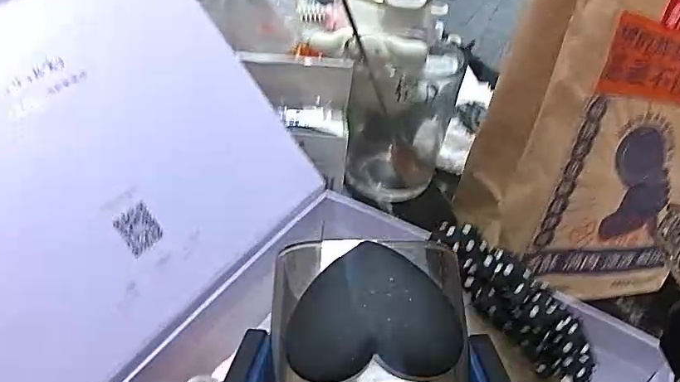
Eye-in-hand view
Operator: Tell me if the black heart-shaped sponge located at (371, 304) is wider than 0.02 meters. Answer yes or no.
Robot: Yes.
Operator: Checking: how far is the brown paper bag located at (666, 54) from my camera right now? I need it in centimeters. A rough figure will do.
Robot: 21 centimeters.
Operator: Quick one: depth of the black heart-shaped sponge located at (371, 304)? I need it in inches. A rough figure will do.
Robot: 4 inches.
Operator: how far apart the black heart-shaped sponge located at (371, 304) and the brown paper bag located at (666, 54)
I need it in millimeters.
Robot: 213 millimeters.
